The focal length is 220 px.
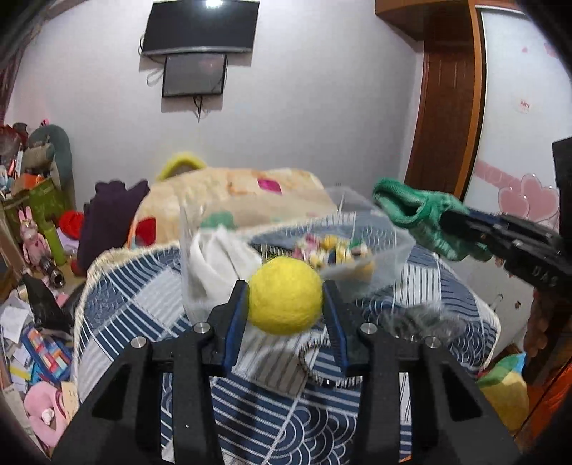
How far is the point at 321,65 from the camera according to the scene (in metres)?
1.308

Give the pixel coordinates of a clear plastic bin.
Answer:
[390, 250]

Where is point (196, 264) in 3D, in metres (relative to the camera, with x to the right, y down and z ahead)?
(-0.079, 0.029, 0.180)

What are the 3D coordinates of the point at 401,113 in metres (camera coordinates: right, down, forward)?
(1.179, -1.211, 1.789)

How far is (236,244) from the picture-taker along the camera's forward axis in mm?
208

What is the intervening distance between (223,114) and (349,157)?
3.731 ft

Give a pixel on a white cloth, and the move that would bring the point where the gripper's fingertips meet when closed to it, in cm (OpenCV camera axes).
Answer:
(215,258), offset (-6.4, -1.1, 5.9)

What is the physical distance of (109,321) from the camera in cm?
18.0

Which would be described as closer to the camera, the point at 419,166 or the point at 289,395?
the point at 289,395

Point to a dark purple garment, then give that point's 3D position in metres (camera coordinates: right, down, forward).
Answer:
[111, 218], at (-0.534, -0.039, 0.513)

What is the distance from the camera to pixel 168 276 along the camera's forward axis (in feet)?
0.845

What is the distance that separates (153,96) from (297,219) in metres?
1.384

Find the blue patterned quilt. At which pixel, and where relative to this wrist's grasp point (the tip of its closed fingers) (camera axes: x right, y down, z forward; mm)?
(250,411), offset (-29, 115, 5)

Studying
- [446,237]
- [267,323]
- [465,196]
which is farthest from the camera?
[465,196]

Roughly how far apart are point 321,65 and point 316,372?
1.811 metres

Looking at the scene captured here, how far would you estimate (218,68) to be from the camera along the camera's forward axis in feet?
3.409

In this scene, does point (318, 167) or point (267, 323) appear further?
point (318, 167)

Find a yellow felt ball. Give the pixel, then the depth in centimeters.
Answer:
[285,295], 11.0 centimeters

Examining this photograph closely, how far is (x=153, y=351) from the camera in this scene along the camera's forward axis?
65 mm

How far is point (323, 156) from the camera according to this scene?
173.1 cm

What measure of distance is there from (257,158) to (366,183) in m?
1.136

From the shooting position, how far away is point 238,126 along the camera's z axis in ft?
4.474
